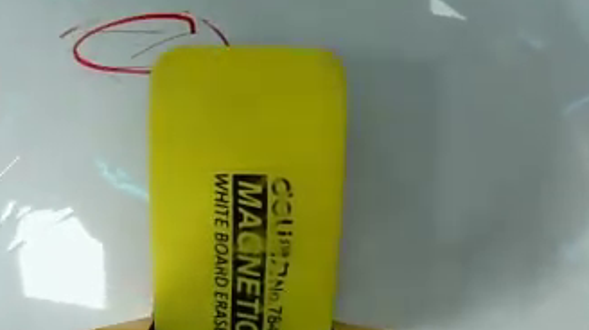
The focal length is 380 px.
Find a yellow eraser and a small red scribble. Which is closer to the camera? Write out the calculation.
Yellow eraser: pixel (245, 130), depth ≈ 8.5 cm
Small red scribble: pixel (153, 17), depth ≈ 11.9 cm
Compare the depths: 8.5 < 11.9
Answer: yellow eraser
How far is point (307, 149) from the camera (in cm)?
8.5
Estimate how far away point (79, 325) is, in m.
0.121
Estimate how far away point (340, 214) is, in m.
0.086
